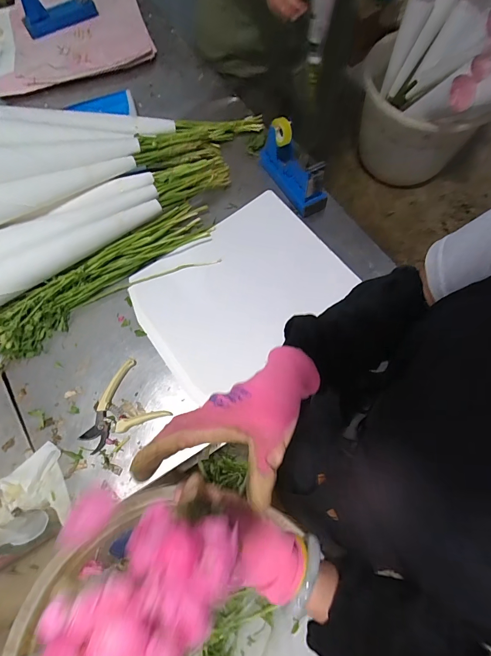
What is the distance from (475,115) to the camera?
1322 millimetres

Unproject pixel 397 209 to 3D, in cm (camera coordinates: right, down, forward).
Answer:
(78.0, -60.7, 179.1)

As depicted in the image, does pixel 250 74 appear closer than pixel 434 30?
Yes

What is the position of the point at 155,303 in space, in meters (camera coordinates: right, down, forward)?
(-0.187, -0.051, 0.727)

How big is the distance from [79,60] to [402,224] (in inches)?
60.93

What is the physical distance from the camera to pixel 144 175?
0.797 m

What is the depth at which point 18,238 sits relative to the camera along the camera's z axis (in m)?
0.716

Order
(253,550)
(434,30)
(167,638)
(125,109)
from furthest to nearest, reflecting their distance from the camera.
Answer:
(434,30) → (125,109) → (253,550) → (167,638)

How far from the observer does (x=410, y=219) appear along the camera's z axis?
5.963 feet

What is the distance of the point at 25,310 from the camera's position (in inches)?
27.04

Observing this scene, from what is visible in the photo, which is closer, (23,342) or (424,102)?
(23,342)

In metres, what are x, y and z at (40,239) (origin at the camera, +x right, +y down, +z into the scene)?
(-0.429, -0.184, 0.729)

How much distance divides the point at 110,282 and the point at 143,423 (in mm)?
305

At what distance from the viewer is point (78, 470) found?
0.617 metres

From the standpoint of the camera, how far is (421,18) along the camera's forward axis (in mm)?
1464

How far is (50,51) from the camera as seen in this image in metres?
1.046

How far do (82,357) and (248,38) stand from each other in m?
0.949

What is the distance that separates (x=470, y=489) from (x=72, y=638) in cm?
24.5

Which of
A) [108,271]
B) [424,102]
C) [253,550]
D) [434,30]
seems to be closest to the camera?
[253,550]

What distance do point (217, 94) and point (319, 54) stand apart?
0.338 metres

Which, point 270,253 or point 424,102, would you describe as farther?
point 424,102

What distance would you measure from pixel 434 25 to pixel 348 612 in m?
2.103

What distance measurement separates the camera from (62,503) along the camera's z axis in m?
0.602
